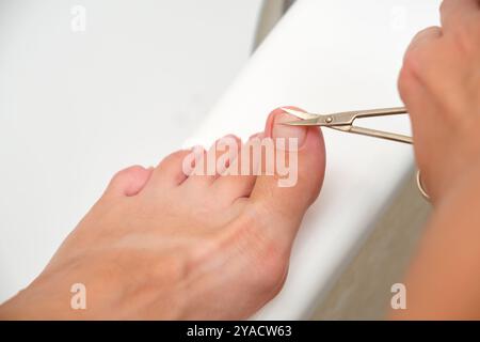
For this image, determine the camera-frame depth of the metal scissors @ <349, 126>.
Its depth is about 43.9 cm.

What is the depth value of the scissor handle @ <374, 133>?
Roughly 42.7 cm.

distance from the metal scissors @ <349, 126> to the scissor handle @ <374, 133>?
About 1.6 cm, straight-line.

